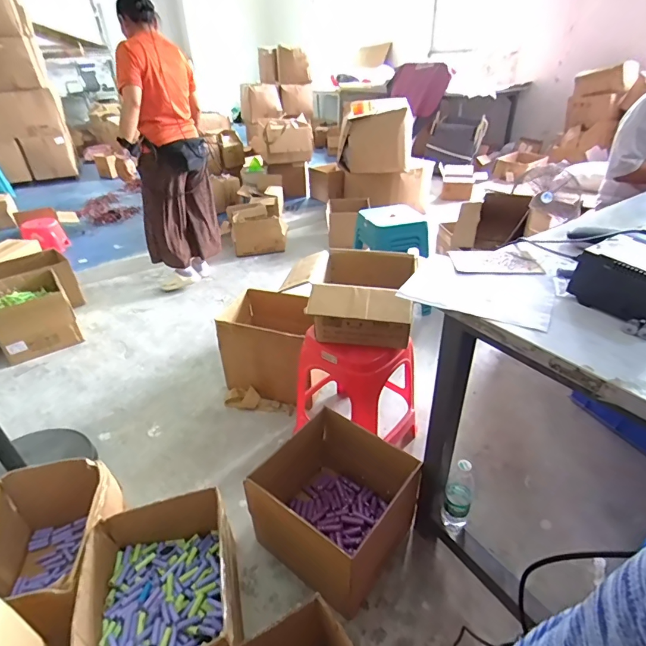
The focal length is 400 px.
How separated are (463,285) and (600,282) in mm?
212

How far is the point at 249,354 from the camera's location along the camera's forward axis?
1.666 m

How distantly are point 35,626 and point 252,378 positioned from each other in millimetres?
1030

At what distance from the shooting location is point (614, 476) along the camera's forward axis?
1.408 m

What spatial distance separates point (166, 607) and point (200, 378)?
1100 mm

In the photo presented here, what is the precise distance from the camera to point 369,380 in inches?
49.07

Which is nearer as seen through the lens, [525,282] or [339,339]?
[525,282]

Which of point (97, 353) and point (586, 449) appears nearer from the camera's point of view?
point (586, 449)

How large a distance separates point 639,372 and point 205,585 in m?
1.040

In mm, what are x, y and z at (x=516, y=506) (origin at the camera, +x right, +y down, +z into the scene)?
(623, 593, 1298)

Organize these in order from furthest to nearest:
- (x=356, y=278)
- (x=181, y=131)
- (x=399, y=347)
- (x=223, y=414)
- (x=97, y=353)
(x=181, y=131) → (x=97, y=353) → (x=223, y=414) → (x=356, y=278) → (x=399, y=347)

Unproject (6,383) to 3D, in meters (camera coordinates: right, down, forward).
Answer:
(-1.560, 0.300, 1.979)

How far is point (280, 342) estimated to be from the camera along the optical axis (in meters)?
1.578

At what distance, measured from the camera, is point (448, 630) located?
3.362 ft

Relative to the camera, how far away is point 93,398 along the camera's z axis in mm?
1789

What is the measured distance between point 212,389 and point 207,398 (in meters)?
0.065

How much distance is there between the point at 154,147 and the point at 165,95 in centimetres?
29.3

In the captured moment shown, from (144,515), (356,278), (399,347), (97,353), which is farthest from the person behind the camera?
(97,353)

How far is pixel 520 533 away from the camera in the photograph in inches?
48.53

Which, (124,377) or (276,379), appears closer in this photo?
(276,379)

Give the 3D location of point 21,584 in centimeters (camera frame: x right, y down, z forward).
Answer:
(-84.1, 73.0, 112.1)

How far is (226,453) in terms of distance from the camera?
4.922ft

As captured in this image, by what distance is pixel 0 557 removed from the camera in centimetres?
108.6
